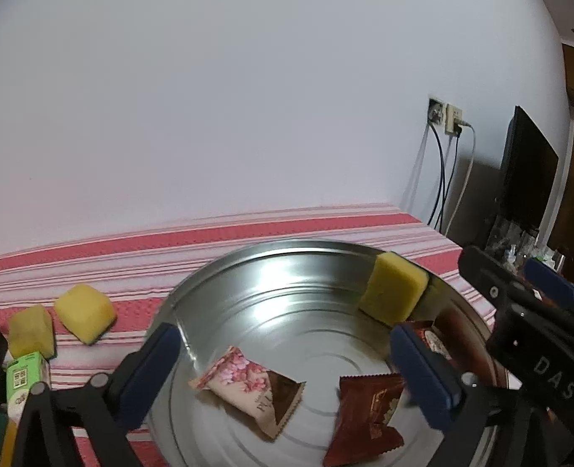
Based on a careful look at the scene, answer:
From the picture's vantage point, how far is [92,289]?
0.222 m

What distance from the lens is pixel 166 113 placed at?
405mm

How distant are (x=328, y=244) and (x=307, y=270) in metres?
0.037

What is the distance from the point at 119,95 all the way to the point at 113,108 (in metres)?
0.025

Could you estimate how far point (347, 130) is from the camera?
0.545 metres

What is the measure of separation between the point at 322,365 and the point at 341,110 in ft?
1.648

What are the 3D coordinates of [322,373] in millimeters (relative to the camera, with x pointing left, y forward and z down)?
(-31, 202, 122)

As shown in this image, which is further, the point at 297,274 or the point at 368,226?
the point at 368,226

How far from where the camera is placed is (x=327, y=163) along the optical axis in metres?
0.567

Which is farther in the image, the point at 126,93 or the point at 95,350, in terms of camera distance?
the point at 126,93

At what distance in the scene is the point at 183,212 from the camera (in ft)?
1.621

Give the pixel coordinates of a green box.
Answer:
[23,381]

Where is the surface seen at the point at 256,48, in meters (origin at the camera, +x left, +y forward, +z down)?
(0.057, 0.401, -0.354)

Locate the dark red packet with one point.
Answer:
[365,419]

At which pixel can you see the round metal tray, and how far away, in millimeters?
(275,268), 261 millimeters

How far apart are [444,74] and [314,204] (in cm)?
54.9

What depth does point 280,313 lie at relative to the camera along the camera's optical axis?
9.82 inches

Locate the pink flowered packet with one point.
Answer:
(250, 389)

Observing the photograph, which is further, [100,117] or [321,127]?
[321,127]

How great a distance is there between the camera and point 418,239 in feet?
1.618

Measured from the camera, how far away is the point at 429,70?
0.517 metres
